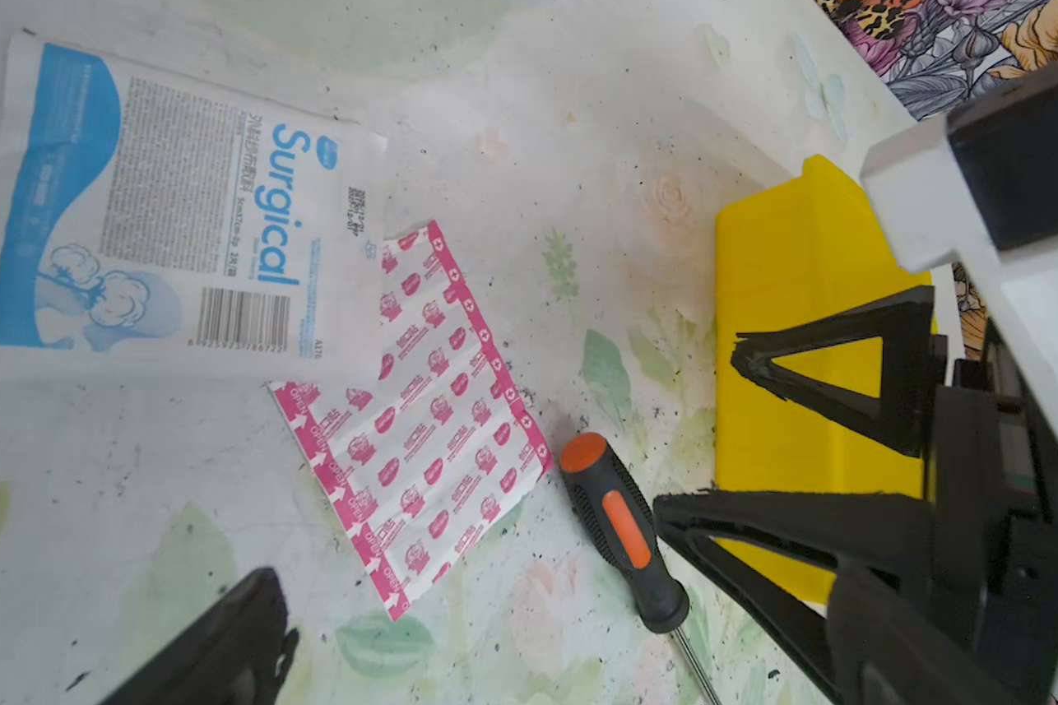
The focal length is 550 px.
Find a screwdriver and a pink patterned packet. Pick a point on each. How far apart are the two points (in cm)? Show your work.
Screwdriver: pixel (605, 494), depth ≈ 23.7 cm
Pink patterned packet: pixel (424, 446), depth ≈ 21.6 cm
Gap in the image plane ≈ 7.6 cm
Depth gap = 23.7 - 21.6 = 2.1 cm
Distance = √(gap in the image plane² + depth gap²) = √(7.6² + 2.1²) = 7.9 cm
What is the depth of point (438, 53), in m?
0.26
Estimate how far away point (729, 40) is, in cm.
45.4
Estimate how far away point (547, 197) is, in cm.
28.8
